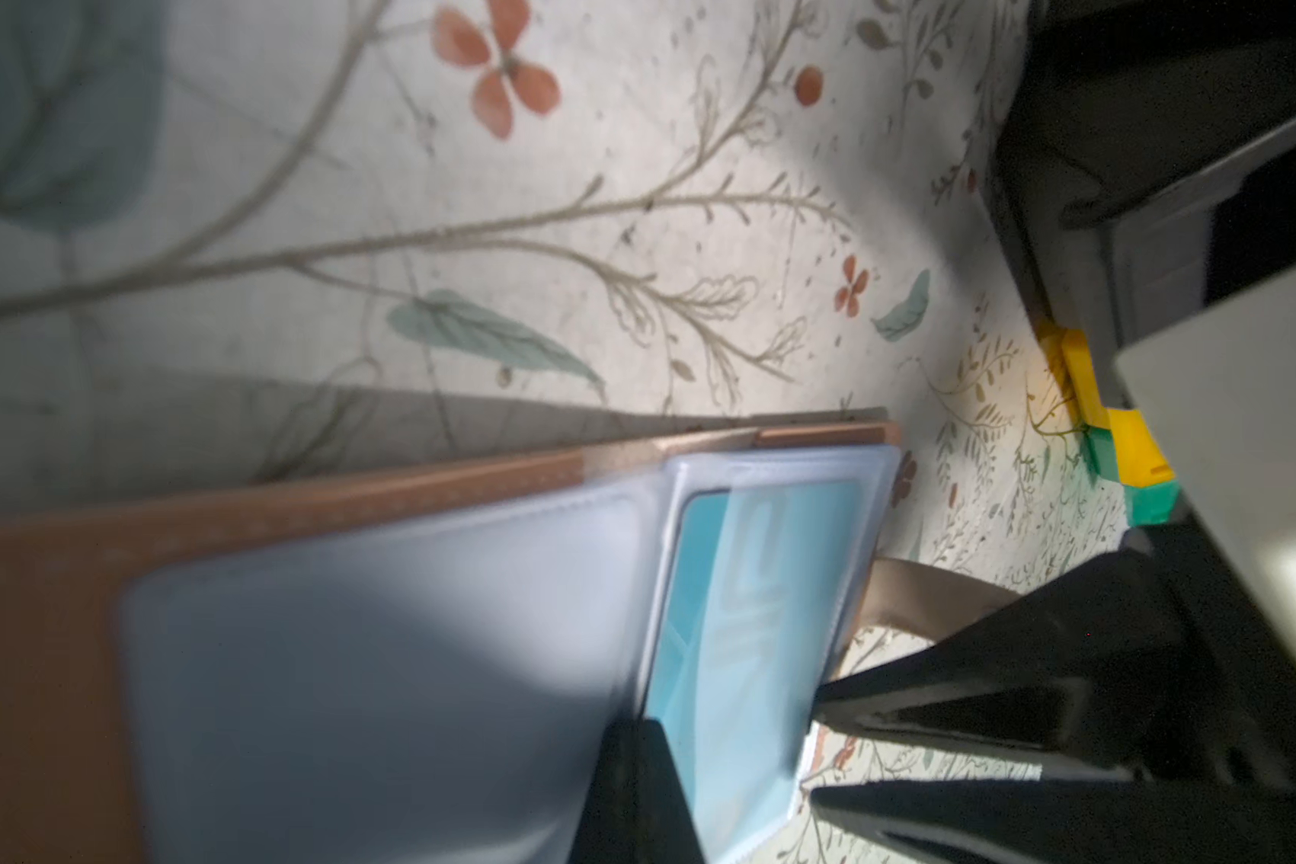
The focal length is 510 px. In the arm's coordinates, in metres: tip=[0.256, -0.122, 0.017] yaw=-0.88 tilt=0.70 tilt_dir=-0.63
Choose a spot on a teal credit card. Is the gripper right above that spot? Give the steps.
Teal credit card: at (764, 560)
Going straight down, the gripper lands at: (623, 740)
Gap right in the picture ≈ 0.038 m
Gap up in the picture ≈ 0.023 m
Picture right, in the arm's axes = (cos(yaw), sin(yaw)) = (cos(-0.88), sin(-0.88)) = (0.637, -0.771)
Picture up, in the arm's axes = (-sin(yaw), cos(yaw)) = (0.771, 0.637)
Move = gap right * picture right + gap up * picture up = 0.038 * (0.637, -0.771) + 0.023 * (0.771, 0.637) = (0.042, -0.015) m
Target = tip + move = (0.256, -0.122) + (0.042, -0.015) = (0.298, -0.137) m
Distance to move = sqrt(0.042^2 + (-0.015)^2) = 0.045 m
Lined up (within 0.02 m)? 0.045 >= 0.02, so no
